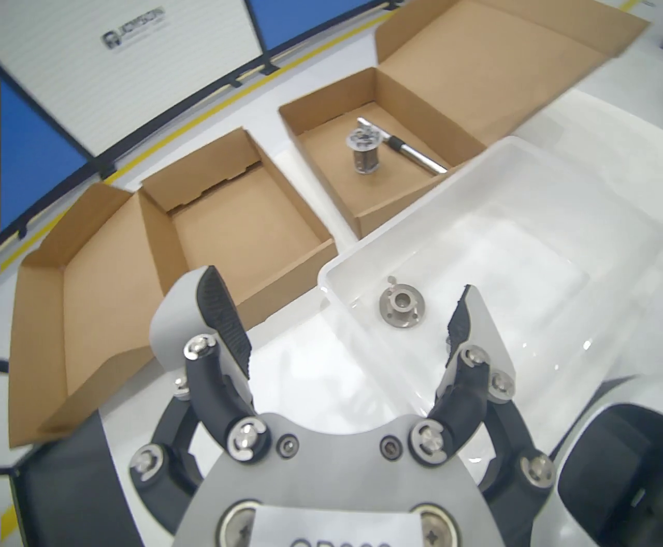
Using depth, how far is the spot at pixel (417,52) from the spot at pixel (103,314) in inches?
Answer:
~26.1 inches
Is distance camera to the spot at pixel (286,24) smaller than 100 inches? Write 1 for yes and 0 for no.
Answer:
1
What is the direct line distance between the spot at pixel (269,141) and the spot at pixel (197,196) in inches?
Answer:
~7.8 inches
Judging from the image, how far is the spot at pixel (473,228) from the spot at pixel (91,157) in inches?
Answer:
~72.3 inches
